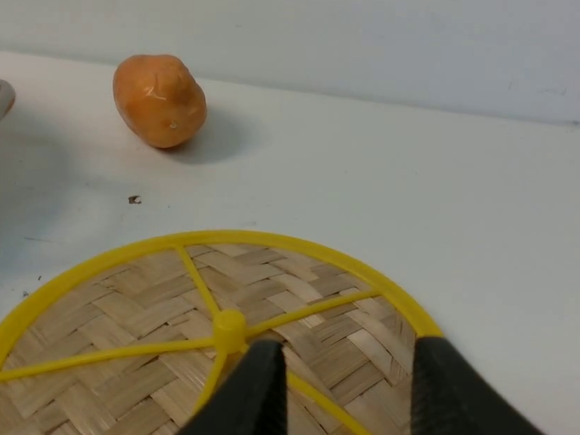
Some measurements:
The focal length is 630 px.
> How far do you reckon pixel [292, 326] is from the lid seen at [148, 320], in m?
around 0.07m
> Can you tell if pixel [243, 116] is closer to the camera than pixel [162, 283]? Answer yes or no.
no
